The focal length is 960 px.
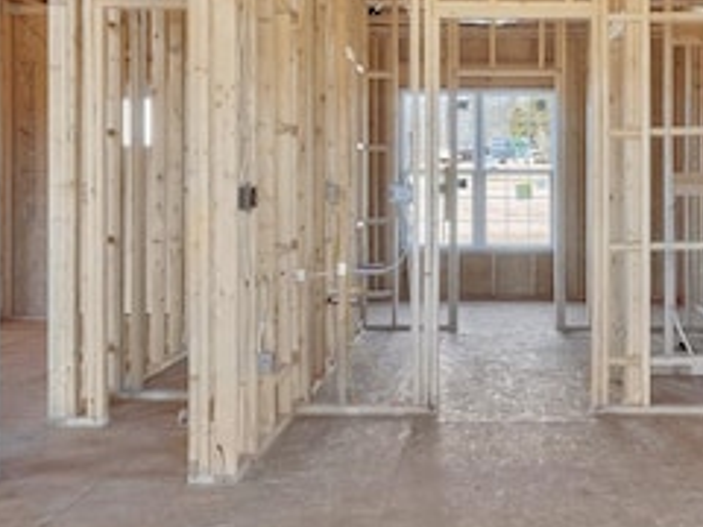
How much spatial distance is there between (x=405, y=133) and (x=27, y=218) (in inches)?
152

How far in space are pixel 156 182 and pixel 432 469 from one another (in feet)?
10.6

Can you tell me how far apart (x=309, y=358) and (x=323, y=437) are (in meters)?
1.06

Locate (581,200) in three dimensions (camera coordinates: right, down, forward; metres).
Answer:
(2.49, -0.68, 10.07)

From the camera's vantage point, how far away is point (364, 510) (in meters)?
4.25

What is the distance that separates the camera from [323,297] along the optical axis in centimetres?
699

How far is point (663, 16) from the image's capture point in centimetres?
579

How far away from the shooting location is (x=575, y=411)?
5750mm

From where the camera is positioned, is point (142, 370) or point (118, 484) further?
point (142, 370)

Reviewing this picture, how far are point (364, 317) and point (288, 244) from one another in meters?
3.60

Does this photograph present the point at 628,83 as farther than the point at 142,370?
No

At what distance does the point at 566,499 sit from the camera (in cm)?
426

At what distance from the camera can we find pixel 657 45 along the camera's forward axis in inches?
358

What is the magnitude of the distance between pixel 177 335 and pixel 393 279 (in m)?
2.29

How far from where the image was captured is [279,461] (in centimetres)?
502

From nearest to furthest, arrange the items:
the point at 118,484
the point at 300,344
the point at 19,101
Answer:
the point at 118,484 < the point at 300,344 < the point at 19,101

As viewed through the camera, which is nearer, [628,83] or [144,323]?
[628,83]

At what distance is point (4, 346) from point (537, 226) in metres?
5.36

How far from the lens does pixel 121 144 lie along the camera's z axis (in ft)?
20.8

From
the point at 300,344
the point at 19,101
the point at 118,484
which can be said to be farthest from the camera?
the point at 19,101

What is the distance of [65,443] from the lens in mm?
5495

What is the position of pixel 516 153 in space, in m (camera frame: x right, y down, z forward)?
(1.82, -1.21, 10.29)

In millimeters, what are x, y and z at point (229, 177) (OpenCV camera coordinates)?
(-542, -412, 4540)
